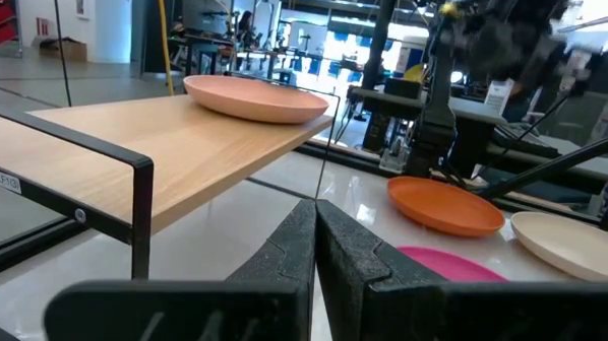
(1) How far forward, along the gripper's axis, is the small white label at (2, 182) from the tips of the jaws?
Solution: About 7.8cm.
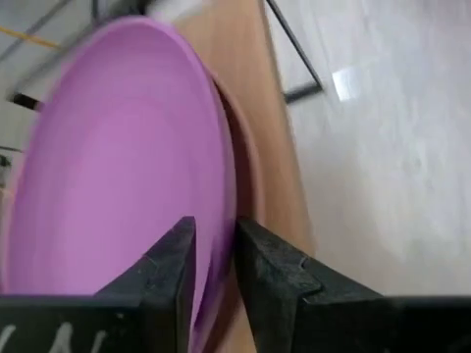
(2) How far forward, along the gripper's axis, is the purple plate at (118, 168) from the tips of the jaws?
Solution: About 7.5cm.
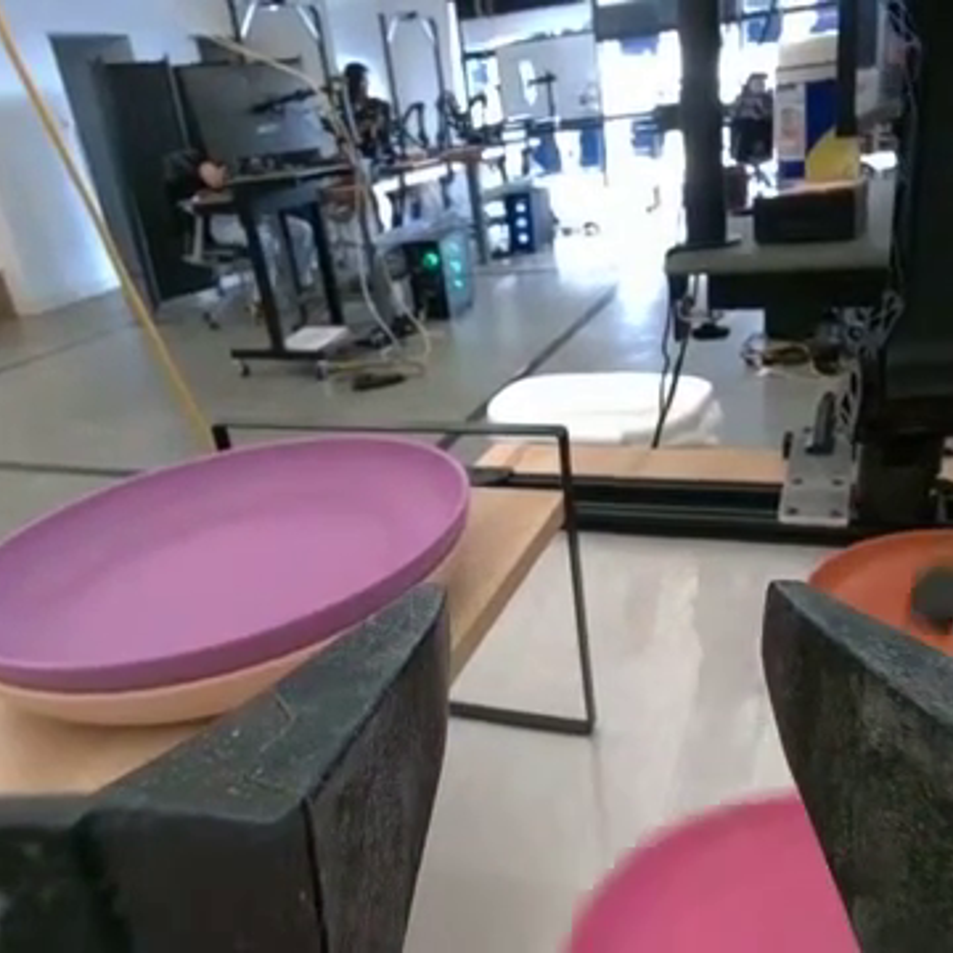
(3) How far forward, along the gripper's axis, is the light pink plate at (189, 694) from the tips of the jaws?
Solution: About 12.3cm.
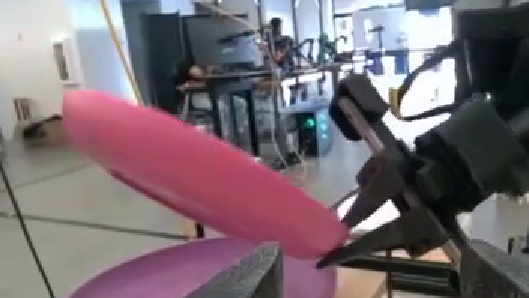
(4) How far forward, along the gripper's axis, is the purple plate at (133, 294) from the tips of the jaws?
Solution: About 23.4cm.
